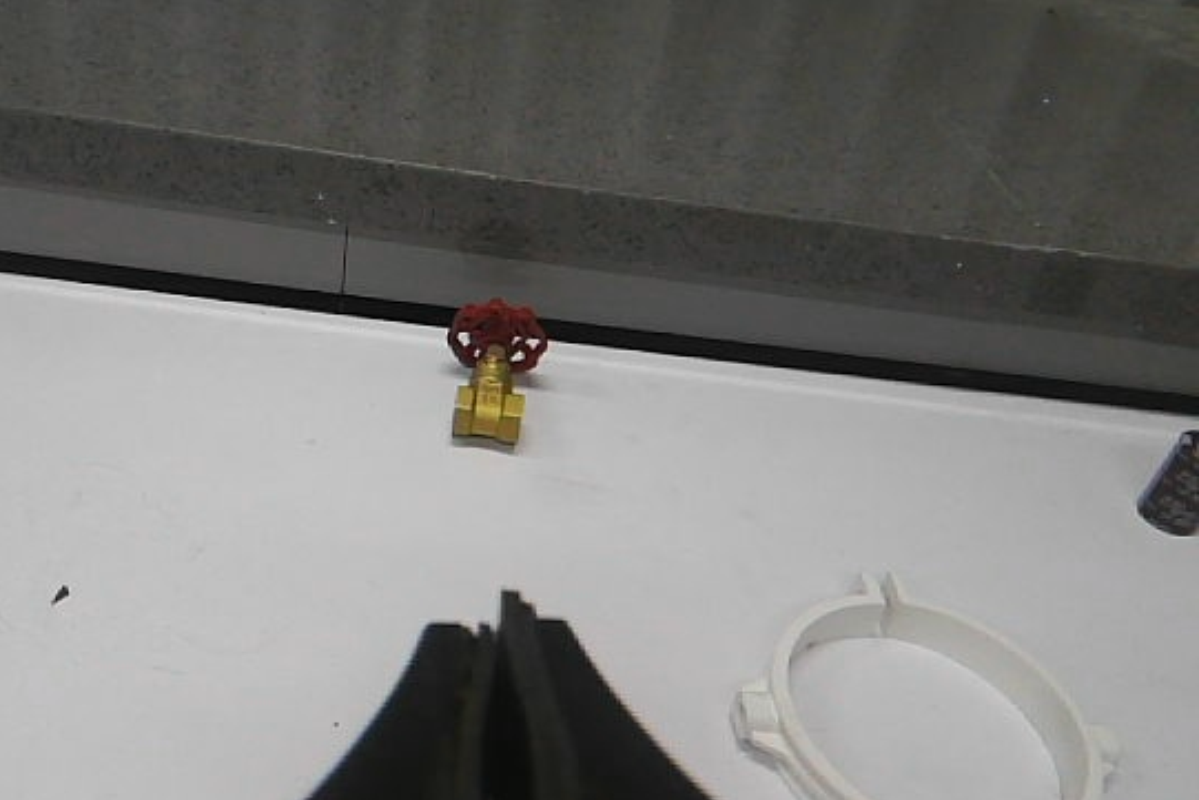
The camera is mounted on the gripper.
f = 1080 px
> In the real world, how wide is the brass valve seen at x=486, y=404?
1.2 in
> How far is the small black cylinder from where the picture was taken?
21.2 in
